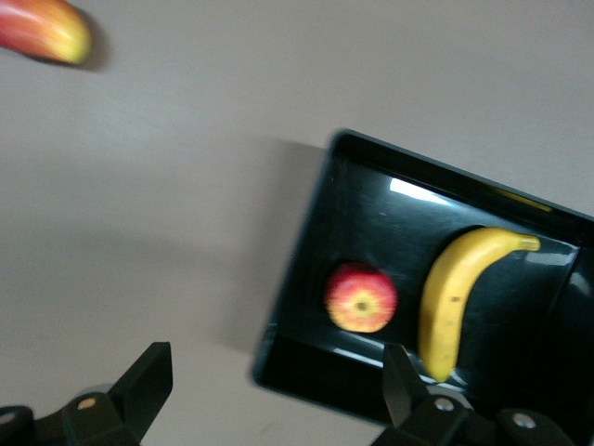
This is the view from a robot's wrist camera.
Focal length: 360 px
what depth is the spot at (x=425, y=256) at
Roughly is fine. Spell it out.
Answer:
forty centimetres
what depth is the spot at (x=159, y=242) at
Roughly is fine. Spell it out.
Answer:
forty-one centimetres
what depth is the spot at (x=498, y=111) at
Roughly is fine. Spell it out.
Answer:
thirty-eight centimetres
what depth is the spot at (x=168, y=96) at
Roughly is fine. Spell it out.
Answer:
thirty-nine centimetres
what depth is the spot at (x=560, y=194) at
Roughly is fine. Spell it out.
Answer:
forty centimetres
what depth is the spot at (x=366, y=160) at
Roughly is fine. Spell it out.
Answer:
thirty-nine centimetres
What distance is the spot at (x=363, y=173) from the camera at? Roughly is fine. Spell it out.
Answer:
thirty-nine centimetres
